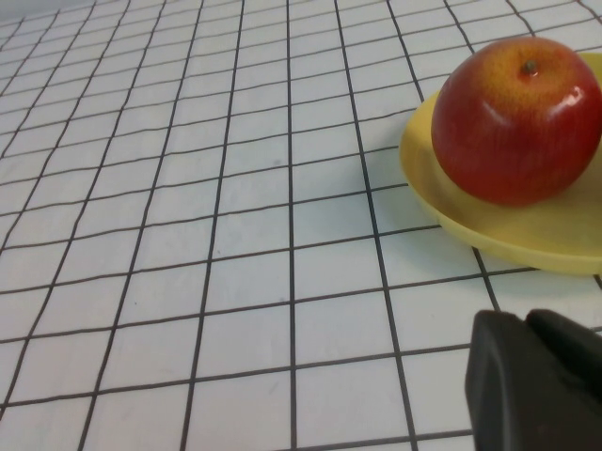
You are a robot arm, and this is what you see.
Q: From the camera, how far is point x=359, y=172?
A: About 14.3 in.
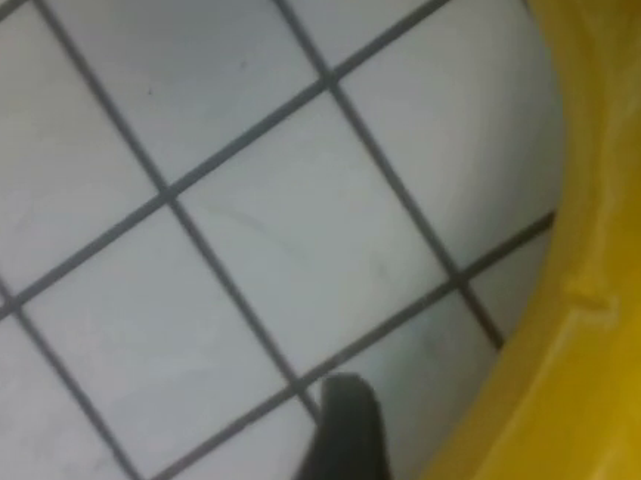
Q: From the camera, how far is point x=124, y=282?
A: About 7.1 in.
